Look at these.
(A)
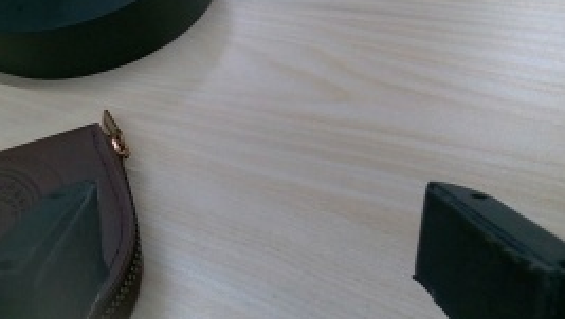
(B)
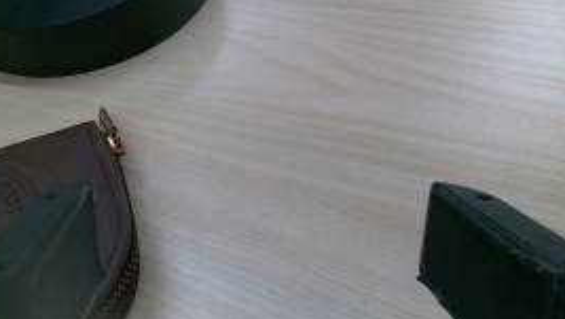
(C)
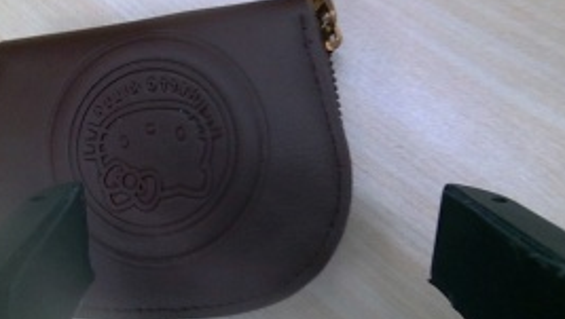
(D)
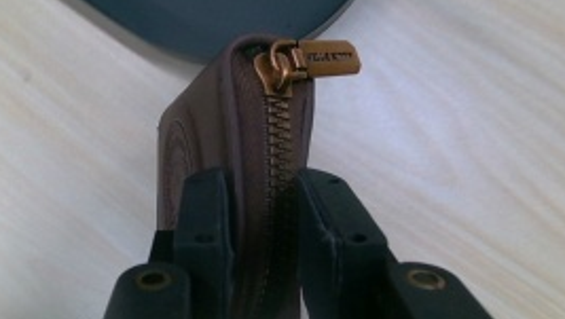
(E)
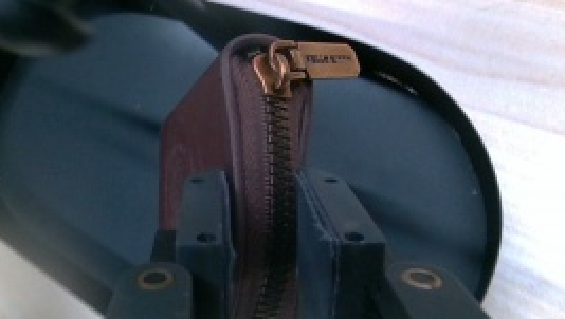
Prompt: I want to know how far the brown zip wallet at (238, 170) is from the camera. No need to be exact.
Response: 10cm

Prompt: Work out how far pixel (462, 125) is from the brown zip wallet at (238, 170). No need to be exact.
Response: 11cm

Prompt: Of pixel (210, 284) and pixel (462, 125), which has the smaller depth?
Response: Pixel (210, 284)

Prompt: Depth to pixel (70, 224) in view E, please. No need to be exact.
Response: 25cm

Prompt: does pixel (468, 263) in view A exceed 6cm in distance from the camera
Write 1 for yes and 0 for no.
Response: 1

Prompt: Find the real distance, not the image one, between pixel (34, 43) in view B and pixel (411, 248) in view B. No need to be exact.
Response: 19cm

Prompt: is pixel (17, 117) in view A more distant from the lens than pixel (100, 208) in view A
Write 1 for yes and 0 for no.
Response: 1

